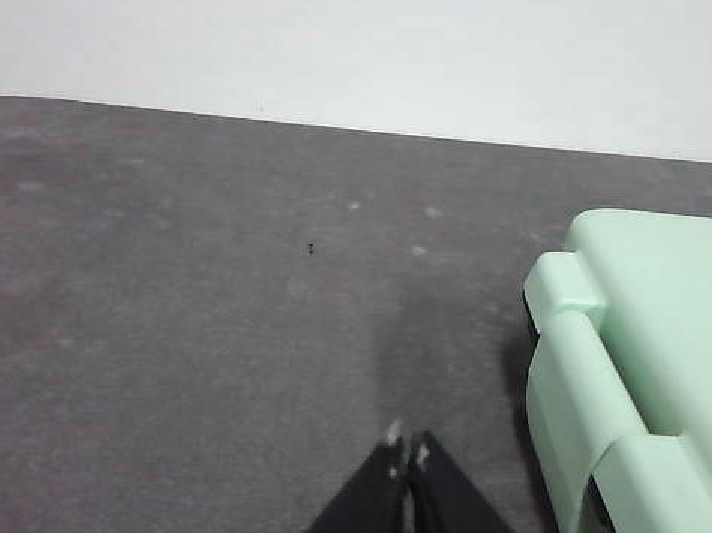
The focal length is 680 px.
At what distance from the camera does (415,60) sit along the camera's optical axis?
0.679 meters

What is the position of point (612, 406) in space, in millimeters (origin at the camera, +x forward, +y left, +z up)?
(223, -86, -47)

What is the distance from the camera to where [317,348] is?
370 millimetres

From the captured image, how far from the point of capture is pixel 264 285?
16.66 inches

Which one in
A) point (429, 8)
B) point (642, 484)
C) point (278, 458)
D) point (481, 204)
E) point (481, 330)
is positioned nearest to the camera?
point (642, 484)

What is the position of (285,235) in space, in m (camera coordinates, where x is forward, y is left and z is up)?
(0.483, 0.049, 0.021)

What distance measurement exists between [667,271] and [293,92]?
1.601ft

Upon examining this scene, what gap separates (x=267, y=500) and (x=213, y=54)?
0.510 meters

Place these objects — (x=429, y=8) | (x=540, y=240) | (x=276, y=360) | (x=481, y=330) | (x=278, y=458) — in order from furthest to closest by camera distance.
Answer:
(x=429, y=8), (x=540, y=240), (x=481, y=330), (x=276, y=360), (x=278, y=458)

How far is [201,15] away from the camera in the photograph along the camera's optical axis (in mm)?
661

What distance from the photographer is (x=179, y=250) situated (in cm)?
45.2

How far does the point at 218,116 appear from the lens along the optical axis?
708 mm

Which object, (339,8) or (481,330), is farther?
(339,8)

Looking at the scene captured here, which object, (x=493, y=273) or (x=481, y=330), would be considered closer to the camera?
(x=481, y=330)

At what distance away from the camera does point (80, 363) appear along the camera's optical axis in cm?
34.6

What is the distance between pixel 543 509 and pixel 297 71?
51.9cm

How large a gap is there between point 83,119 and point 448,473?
0.647m

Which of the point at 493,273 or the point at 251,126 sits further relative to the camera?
the point at 251,126

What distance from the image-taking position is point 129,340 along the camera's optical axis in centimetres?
36.5

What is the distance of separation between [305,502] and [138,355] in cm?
12.8

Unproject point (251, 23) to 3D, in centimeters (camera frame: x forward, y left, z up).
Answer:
(66.3, 9.8, 22.9)

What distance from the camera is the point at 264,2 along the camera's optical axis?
655 millimetres

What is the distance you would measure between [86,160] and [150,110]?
149 mm
